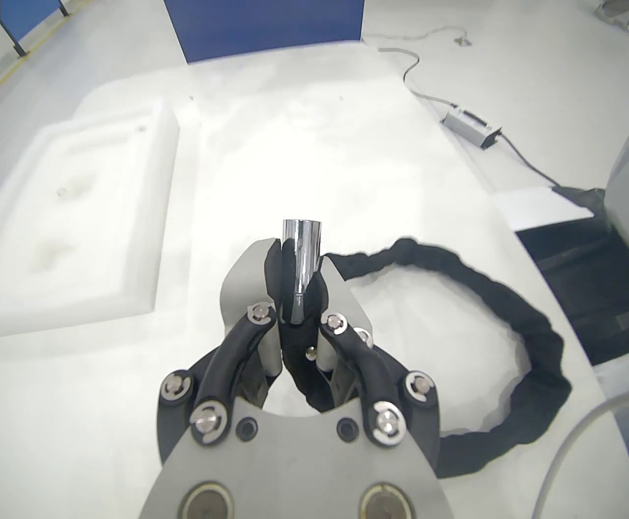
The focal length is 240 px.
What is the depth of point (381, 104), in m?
0.354
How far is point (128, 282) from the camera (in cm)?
19.5
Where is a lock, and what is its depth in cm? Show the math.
Position in the image: (300, 256)
Edge pixels: (296, 324), (302, 220)
Span in pixels = sqrt((302 - 296)**2 + (324 - 220)**2) = 104 px
True span ~ 5.3 cm
Distance from the camera = focal length * true span / span in pixels = 240 * 5.3 / 104 = 12.2 cm
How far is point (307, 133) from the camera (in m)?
0.329
